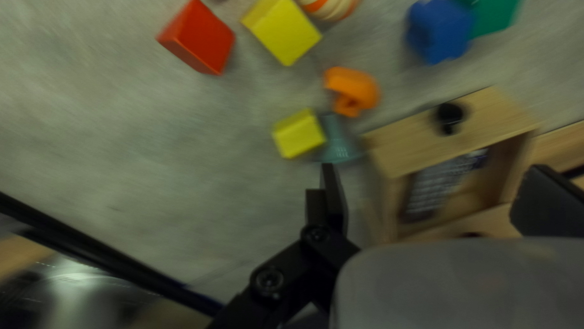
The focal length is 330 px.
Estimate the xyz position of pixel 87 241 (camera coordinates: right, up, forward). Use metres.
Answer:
(-0.227, -0.084, 0.359)

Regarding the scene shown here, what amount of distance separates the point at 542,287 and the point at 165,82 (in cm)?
26.5

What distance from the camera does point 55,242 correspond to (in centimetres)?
33.1

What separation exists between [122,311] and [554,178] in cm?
45.5

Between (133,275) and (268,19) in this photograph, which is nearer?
(268,19)

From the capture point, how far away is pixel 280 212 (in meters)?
0.424

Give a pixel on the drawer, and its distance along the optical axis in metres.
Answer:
[450, 146], 0.304 metres

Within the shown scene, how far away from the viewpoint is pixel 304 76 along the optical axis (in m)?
0.290

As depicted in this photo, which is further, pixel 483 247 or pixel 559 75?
pixel 559 75

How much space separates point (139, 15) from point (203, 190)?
7.43 inches

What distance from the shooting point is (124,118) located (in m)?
0.276

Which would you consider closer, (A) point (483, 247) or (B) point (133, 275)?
(A) point (483, 247)

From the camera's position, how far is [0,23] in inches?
8.18

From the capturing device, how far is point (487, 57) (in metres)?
0.325

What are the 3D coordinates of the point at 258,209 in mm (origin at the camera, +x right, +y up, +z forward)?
(-43, -55, 406)

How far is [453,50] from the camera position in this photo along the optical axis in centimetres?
25.9

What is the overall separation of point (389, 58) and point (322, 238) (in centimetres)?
24.2

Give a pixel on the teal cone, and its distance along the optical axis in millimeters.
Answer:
(338, 143), 318 millimeters

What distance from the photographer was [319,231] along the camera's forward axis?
107mm
